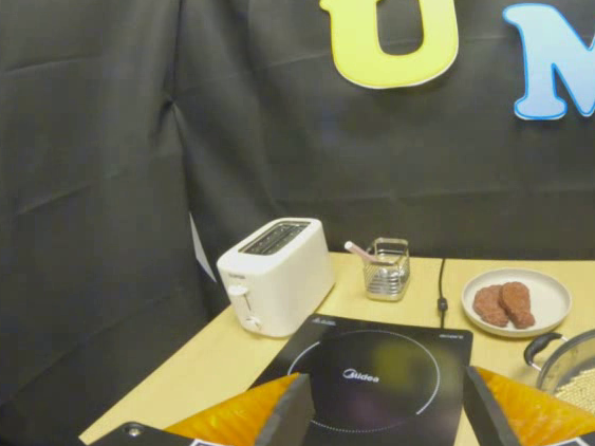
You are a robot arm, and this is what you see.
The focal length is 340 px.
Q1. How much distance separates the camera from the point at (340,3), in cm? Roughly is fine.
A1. 68 centimetres.

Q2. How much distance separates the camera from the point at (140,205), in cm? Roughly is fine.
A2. 92 centimetres.

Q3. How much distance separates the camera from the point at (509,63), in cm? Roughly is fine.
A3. 55 centimetres.

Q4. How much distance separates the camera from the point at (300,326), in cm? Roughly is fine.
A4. 57 centimetres.

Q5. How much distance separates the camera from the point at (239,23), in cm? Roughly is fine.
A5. 84 centimetres.

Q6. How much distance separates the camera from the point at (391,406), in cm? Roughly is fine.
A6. 36 centimetres.

